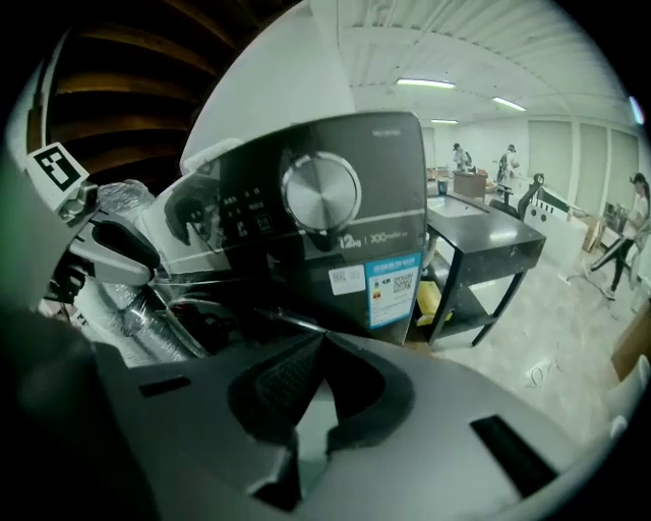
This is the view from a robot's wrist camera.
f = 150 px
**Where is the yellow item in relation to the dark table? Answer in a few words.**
under the tabletop

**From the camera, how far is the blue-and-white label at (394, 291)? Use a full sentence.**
The blue-and-white label at (394, 291) is at a depth of 0.183 m.

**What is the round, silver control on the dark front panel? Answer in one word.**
dial

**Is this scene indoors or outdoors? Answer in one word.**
indoors

